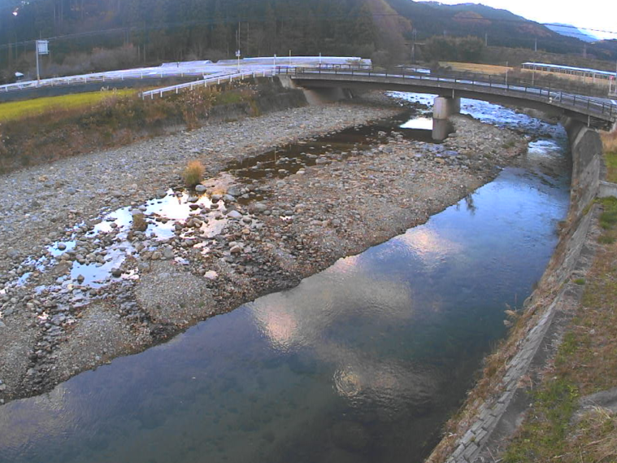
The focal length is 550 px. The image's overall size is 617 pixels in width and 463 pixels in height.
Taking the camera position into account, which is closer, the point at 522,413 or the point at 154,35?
the point at 522,413

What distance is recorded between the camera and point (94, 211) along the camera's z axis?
2119 cm

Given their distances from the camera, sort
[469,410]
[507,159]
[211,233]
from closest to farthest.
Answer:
[469,410] → [211,233] → [507,159]

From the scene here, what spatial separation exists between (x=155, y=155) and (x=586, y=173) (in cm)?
2166

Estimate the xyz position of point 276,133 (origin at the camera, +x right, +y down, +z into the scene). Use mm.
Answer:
(-2109, -6602, 37312)

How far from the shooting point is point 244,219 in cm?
2018

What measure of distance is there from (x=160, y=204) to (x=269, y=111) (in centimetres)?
2491

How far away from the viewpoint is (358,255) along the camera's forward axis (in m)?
17.7

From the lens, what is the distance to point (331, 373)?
38.5 feet

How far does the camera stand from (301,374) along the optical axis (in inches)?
462

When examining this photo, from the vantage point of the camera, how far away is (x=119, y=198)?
75.0ft

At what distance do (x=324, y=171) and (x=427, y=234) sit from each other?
908 centimetres

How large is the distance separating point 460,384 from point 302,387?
3.25 metres

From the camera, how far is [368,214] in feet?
67.8

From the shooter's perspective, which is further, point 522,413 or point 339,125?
point 339,125

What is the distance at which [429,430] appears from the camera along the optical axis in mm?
9880

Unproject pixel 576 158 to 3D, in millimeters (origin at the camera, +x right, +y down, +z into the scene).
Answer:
(15374, -4200, 30292)

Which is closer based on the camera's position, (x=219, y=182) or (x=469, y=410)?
(x=469, y=410)

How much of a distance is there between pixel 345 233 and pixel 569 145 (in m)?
26.1

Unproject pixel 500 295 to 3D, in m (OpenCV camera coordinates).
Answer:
(5.28, 1.77, 14.69)

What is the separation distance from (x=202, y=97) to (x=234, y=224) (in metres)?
23.6

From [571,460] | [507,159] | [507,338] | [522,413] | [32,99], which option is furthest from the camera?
[32,99]

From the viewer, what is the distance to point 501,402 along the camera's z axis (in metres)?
8.52
